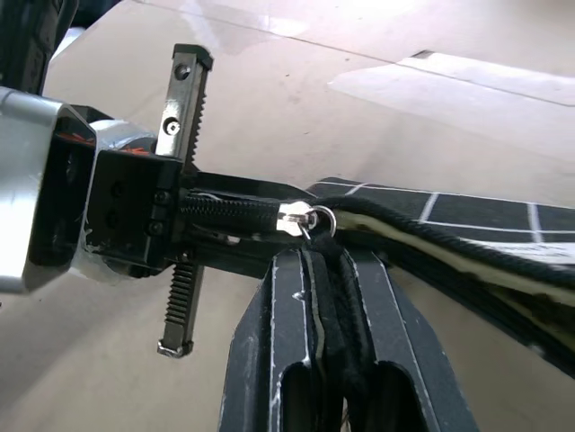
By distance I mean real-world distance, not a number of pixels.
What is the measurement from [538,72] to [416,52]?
0.073m

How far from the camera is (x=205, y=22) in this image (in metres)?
0.357

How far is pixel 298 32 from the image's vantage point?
291mm

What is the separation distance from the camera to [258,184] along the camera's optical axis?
0.387ft

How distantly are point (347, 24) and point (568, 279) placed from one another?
262mm

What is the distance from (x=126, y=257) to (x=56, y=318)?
0.589ft

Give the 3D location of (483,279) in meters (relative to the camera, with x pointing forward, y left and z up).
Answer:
(0.077, -0.044, -0.014)

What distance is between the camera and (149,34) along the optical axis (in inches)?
15.19

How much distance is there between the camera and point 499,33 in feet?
0.724

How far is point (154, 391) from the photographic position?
0.621 ft

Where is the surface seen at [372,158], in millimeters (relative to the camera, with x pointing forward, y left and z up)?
(209, -53, 34)

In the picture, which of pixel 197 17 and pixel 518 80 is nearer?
pixel 518 80

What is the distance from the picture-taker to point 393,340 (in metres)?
0.060

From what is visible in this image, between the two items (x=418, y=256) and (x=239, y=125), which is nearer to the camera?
(x=418, y=256)

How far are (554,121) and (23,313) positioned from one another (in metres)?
0.356

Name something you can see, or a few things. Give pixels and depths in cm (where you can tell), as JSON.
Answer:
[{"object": "grid pouch", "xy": [468, 236]}, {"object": "black pull cord", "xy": [360, 328]}, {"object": "silver zipper slider", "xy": [296, 219], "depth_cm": 9.8}]

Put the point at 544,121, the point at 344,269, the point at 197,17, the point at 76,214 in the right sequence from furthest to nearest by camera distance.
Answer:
the point at 197,17, the point at 544,121, the point at 76,214, the point at 344,269

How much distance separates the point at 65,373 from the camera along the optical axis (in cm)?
21.6
